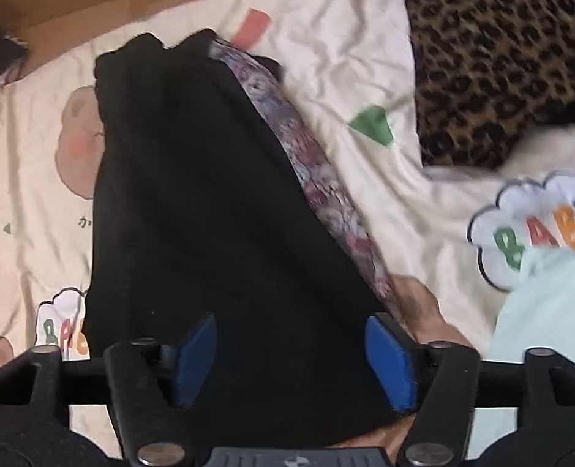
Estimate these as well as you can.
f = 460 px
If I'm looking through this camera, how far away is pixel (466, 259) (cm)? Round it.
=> 41 cm
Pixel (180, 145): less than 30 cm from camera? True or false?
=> false
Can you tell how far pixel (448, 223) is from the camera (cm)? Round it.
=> 44 cm
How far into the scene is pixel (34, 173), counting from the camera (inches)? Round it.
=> 25 in
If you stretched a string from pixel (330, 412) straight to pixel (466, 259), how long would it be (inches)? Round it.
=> 8 in
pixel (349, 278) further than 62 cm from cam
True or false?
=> false
